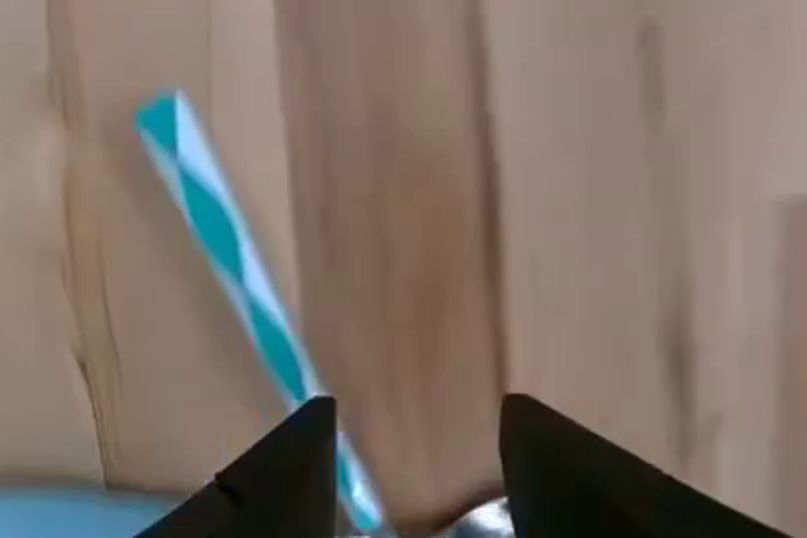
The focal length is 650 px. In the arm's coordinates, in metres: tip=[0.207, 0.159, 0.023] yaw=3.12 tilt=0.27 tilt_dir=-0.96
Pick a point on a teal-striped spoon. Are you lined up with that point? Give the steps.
Teal-striped spoon: at (233, 251)
Spot straight below the gripper: (435, 376)
Gap right in the picture ≈ -0.043 m
Gap up in the picture ≈ 0.026 m
Picture right, in the arm's axes = (cos(yaw), sin(yaw)) = (cos(3.12), sin(3.12)) = (-1.000, 0.022)
Picture up, in the arm's axes = (-sin(yaw), cos(yaw)) = (-0.022, -1.000)
Move = gap right × picture right + gap up × picture up = -0.043 × (-1.000, 0.022) + 0.026 × (-0.022, -1.000) = (0.042, -0.027) m
New position = tip + move = (0.207, 0.159) + (0.042, -0.027) = (0.249, 0.132) m
Distance to move = √(0.042² + (-0.027)²) = 0.050 m
Lined up (within 0.02 m)? 0.050 ≥ 0.02, so no
